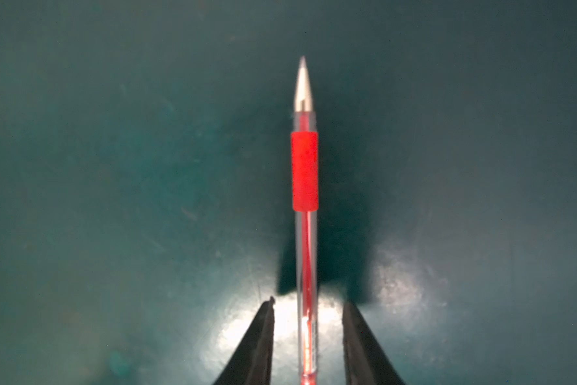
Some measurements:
distance camera the outermost pen at pixel (304, 136)
Measure in centimetres.
8.8 cm

how far to strafe and how far to raise or lower to aim at the outermost pen at pixel (304, 136)
Measure in centimetres.
Left by 0.0 cm / up by 6.7 cm

